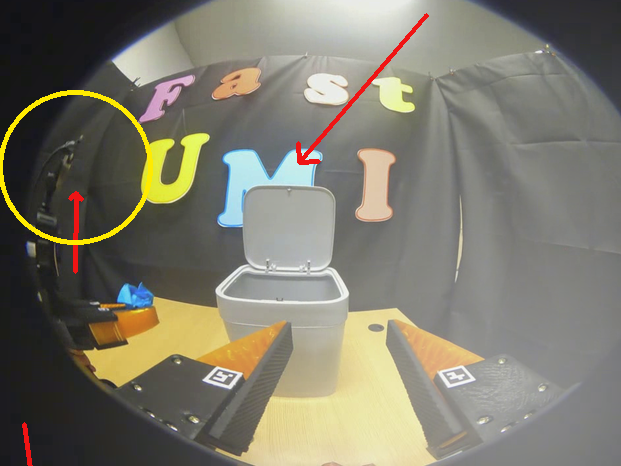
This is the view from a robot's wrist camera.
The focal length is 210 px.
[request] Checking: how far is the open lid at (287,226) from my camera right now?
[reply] 16.8 inches
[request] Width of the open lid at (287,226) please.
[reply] 7.7 inches
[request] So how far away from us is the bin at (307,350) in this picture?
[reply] 10.9 inches
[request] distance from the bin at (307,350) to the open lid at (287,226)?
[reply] 10.8 inches
